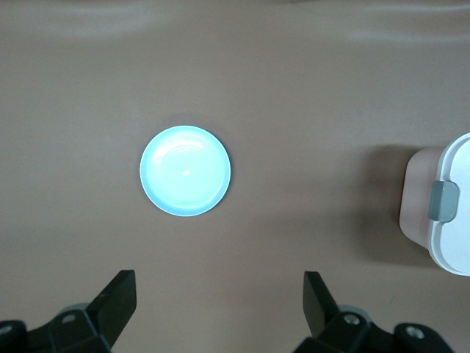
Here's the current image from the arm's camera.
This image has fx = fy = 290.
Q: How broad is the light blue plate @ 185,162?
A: 185 mm
